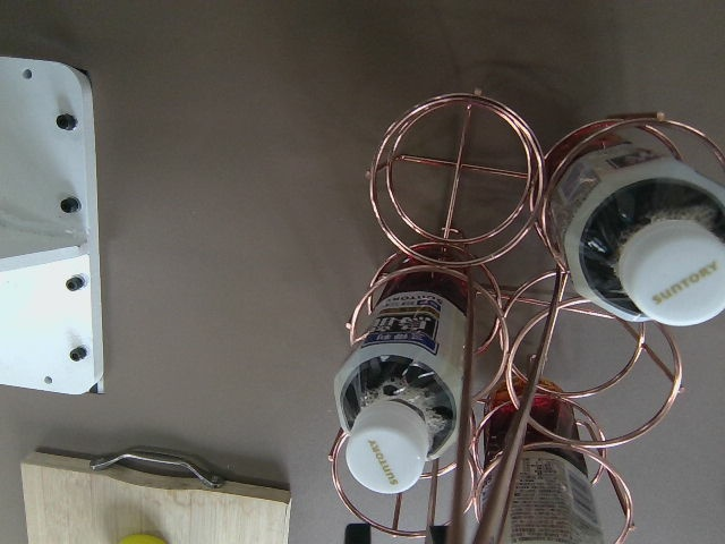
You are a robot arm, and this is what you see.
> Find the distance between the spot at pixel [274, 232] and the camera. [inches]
Roughly 15.7in.
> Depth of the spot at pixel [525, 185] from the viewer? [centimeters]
Roughly 37.4cm.
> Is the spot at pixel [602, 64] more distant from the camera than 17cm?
Yes.
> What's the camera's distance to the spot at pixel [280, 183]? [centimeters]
Roughly 38.8cm.
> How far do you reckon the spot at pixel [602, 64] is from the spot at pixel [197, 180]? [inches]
Roughly 11.5in.
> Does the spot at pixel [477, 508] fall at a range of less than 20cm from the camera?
No.
